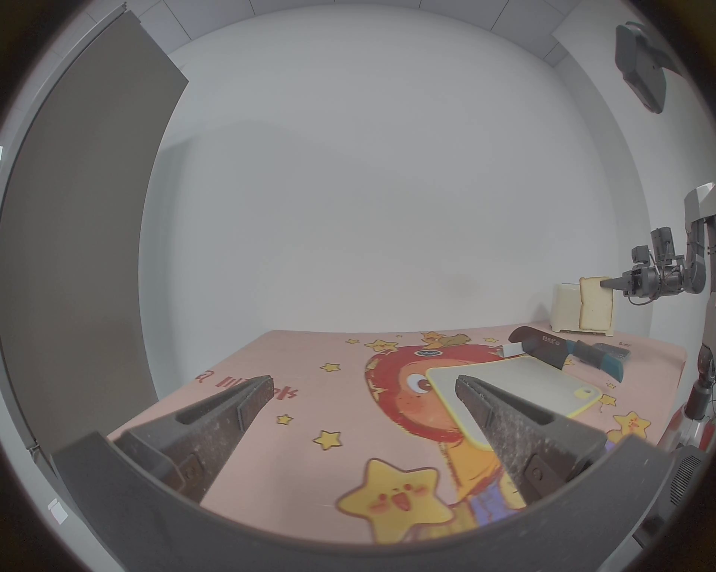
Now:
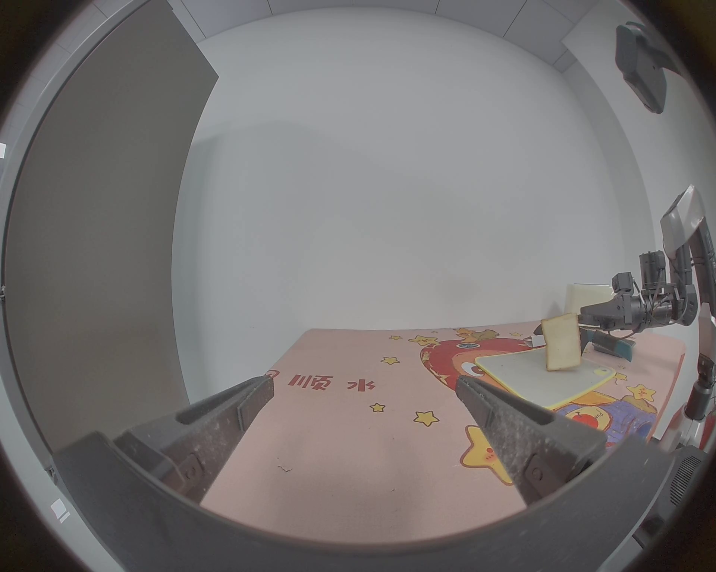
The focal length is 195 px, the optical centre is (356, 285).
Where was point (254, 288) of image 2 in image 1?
[219, 289]
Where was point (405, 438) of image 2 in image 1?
[292, 458]
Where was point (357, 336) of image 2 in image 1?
[313, 339]
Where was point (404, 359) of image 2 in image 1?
[347, 367]
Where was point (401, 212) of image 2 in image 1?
[364, 208]
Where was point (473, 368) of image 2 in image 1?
[421, 381]
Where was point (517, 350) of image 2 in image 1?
[484, 360]
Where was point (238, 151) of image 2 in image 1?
[208, 153]
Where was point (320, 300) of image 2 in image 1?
[280, 301]
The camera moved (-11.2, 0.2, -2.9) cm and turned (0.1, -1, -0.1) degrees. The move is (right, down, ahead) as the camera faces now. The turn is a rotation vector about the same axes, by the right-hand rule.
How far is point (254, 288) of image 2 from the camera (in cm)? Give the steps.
Same point in image 1: (219, 289)
Lens distortion: too large to triangulate
Depth by eye ~ 61.5 cm
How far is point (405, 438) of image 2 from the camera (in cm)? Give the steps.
Same point in image 1: (292, 458)
Lens distortion: too large to triangulate
Depth by eye ~ 17.3 cm
